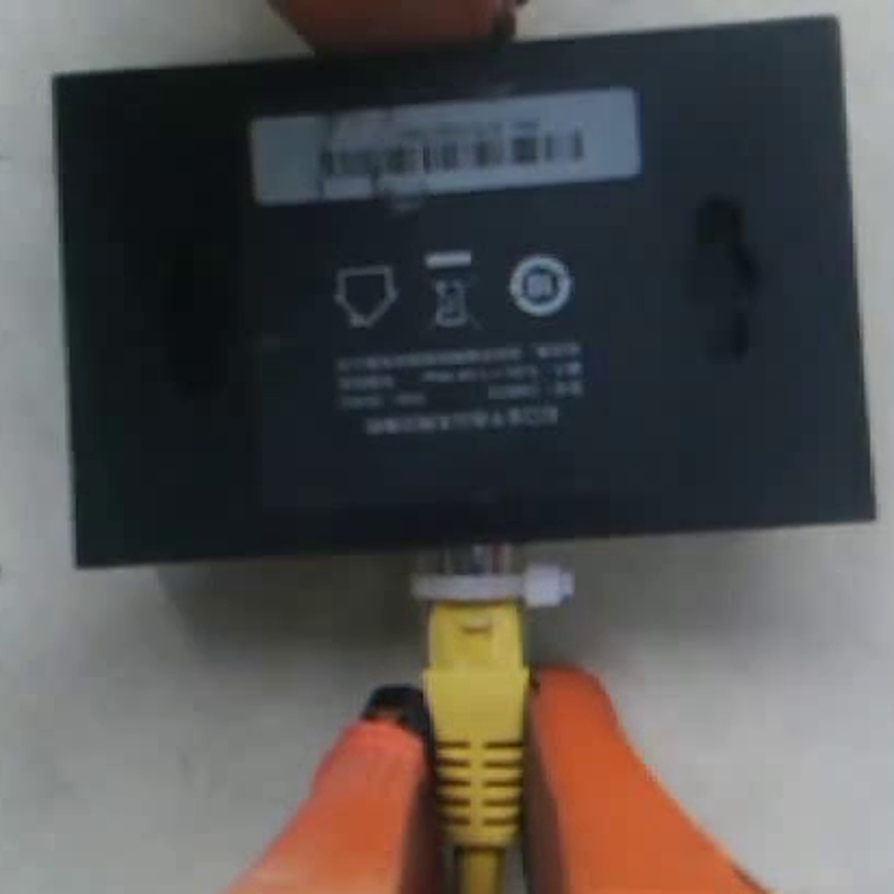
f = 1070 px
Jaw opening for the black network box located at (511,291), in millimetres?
52 millimetres

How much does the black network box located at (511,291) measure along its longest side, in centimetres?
8.3 centimetres

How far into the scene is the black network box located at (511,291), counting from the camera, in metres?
0.113 metres

